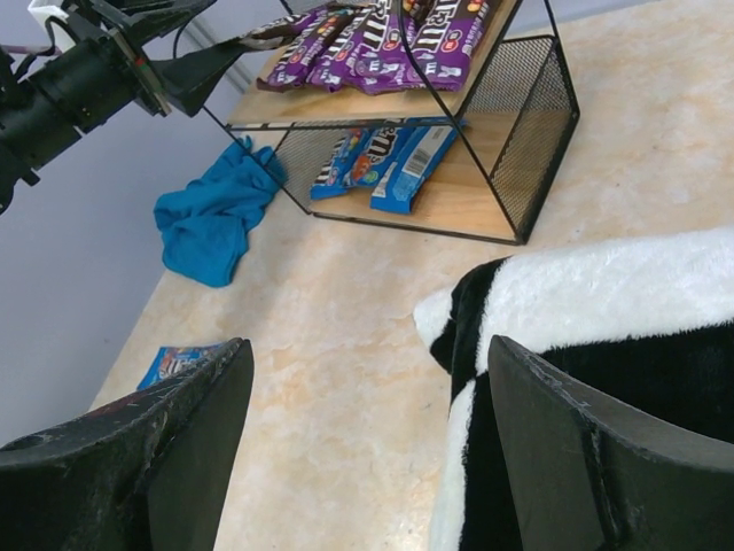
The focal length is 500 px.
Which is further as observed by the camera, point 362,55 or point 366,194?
point 366,194

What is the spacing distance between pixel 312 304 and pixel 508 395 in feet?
1.472

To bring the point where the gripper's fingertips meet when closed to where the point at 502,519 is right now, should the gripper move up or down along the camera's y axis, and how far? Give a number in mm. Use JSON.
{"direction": "down", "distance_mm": 74}

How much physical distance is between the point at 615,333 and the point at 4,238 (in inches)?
29.17

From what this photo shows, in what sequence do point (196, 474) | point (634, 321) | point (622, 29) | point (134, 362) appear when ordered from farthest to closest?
point (134, 362) > point (622, 29) > point (634, 321) > point (196, 474)

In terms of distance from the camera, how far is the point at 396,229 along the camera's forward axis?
55.1cm

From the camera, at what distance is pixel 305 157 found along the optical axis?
725 mm

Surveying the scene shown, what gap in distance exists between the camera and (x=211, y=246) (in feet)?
2.209

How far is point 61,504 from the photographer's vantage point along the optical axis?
0.059 meters

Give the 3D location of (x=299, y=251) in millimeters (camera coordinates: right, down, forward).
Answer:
(-83, -29, 624)

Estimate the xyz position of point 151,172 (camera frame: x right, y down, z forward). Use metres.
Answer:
(-0.345, -0.165, 0.806)

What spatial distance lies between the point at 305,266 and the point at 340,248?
0.050 meters

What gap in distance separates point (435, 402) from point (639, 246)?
0.769 ft

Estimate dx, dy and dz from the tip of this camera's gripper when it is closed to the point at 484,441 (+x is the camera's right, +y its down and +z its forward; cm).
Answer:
(5.1, 5.2, 6.9)

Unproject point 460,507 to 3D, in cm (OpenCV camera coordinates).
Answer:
(4.1, 10.1, 21.3)

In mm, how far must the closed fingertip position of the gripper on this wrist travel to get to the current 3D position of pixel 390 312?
348

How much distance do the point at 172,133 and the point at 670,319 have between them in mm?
815

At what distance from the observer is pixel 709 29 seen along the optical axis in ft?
1.505

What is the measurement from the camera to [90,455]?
0.067m

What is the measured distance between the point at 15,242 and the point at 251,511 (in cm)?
49.0

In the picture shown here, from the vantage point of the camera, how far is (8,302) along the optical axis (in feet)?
2.191

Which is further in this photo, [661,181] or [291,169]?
[291,169]

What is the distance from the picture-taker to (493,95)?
0.533 m

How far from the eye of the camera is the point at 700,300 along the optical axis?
190 mm

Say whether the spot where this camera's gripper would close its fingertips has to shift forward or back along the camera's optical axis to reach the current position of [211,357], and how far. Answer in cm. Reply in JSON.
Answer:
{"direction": "back", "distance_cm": 2.9}

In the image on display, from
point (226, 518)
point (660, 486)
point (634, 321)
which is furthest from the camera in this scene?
point (226, 518)

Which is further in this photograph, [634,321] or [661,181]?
[661,181]
